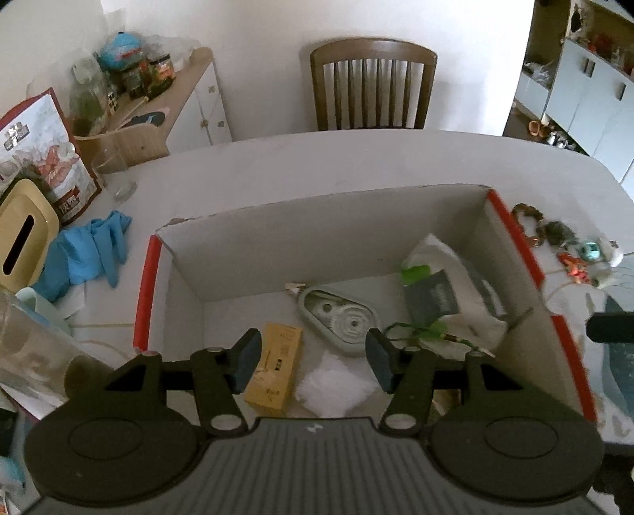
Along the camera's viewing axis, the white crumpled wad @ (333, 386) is 22 cm out.
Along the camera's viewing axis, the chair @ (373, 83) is 90 cm out.
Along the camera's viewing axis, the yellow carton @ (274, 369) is 21 cm out.
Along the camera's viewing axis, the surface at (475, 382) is 7 cm out.
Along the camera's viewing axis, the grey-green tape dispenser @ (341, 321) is 25 cm out.
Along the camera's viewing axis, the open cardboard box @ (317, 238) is 24 cm out.
